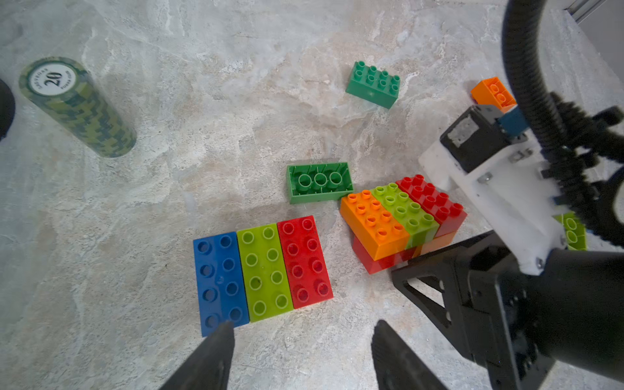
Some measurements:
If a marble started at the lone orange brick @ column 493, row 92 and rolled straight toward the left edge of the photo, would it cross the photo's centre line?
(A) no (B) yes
B
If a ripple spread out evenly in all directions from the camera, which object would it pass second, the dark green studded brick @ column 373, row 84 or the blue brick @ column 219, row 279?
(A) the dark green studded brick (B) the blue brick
A
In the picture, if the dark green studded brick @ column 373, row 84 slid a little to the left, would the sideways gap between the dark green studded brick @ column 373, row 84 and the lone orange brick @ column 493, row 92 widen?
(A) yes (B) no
A
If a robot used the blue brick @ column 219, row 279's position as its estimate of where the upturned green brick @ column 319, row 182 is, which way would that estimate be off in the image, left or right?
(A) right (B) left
B
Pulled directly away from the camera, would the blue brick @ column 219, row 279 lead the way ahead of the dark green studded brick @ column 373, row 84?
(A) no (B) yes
A
